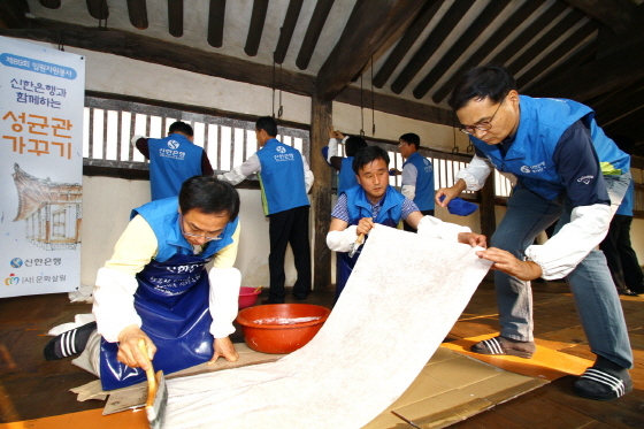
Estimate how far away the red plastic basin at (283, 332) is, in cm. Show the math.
Opposite edges: (236, 317), (328, 316)
Actual span: about 36.3 cm
Apparent span = sqrt((328 - 236)^2 + (317 - 316)^2) = 92 px
Focal length: about 370 px
Depth = focal length * actual span / apparent span = 370 * 36.3 / 92 = 146.0 cm
